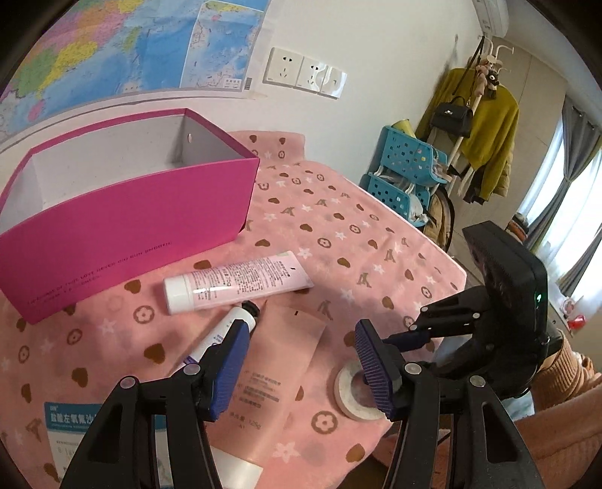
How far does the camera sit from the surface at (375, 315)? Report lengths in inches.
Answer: 9.6 in
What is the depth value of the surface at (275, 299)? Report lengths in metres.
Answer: 0.224 m
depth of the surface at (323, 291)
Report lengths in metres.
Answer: 0.248 m
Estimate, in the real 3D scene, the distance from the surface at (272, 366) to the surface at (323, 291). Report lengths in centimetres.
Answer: 11.3 cm
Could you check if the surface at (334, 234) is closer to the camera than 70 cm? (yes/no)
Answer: Yes
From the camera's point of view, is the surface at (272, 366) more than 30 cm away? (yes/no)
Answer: No
